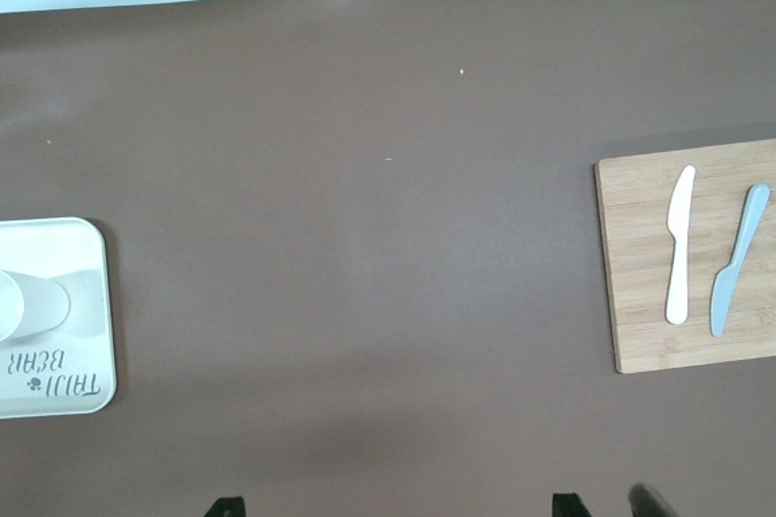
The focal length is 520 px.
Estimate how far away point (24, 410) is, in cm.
58.4
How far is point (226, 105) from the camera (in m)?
0.58
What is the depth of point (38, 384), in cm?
58.4
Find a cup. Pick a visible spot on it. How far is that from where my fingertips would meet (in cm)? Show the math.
Where the fingertips would meet: pixel (398, 502), depth ≈ 16.4 cm
Cup: pixel (34, 304), depth ≈ 51.9 cm
Ahead = object depth − fingertip depth = 51.9 − 16.4 = 35.5 cm
Right of the fingertips ≈ -39.2 cm
Down from the fingertips ≈ -6.9 cm
Total distance = √(ahead² + right² + down²) = √(35.5² + (-39.2)² + (-6.9)²) = 53.3 cm
